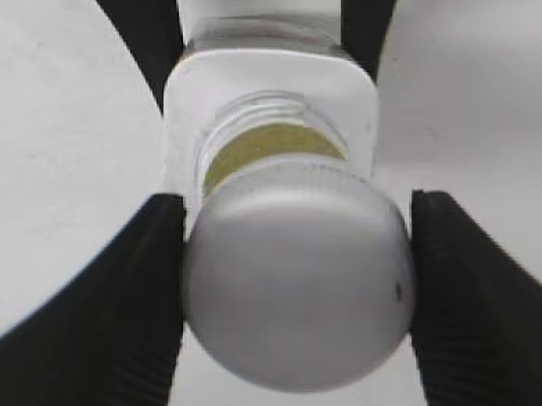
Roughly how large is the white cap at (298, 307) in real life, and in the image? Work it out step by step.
Real size ≈ 3.9 cm
Endpoints: (298, 155), (298, 391)
Size in the image = 391 - 155 = 236 px
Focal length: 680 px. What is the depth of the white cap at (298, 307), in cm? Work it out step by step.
Distance from the camera = focal length * real size / size in the image = 680 * 3.9 / 236 = 11.2 cm
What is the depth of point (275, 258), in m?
0.108
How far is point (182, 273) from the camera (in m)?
0.110
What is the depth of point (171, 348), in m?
0.106
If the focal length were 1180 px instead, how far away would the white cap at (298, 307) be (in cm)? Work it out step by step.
Distance from the camera = focal length * real size / size in the image = 1180 * 3.9 / 236 = 19.5 cm
